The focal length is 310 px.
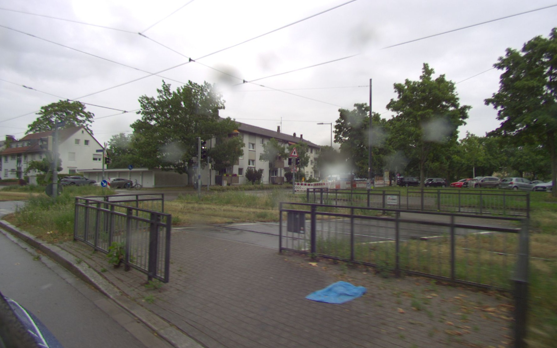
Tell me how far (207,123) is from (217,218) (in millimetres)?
28652

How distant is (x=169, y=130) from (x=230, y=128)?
8574mm

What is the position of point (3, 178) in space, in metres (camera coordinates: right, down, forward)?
(-57.96, 0.88, 65.82)

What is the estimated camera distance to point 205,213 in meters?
12.6

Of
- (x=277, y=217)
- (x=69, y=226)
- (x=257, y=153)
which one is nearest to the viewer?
(x=69, y=226)

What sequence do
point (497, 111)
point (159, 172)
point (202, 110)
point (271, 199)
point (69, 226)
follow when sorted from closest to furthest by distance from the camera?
point (69, 226)
point (271, 199)
point (497, 111)
point (202, 110)
point (159, 172)

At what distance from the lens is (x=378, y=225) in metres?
11.8

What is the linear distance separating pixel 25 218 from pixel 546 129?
1051 inches

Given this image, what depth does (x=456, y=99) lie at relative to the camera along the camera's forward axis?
74.9 feet

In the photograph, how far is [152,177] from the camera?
4128 cm

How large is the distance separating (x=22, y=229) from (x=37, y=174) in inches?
2486

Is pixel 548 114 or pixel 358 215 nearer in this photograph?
pixel 358 215

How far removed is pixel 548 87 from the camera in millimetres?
19146

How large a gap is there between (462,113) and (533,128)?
4.50 metres

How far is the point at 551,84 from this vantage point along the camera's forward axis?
18955 mm

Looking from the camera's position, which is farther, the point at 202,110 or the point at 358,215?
the point at 202,110

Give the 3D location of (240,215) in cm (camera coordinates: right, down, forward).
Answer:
(-141, 149, 1155)

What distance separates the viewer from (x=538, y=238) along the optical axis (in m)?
7.12

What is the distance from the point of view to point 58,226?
763 centimetres

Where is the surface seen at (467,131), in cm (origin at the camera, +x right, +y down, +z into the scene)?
(2133, -468, 3492)

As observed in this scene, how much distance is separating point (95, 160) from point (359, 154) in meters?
55.7

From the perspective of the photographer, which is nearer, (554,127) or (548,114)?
(548,114)

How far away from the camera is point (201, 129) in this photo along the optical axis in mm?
37536
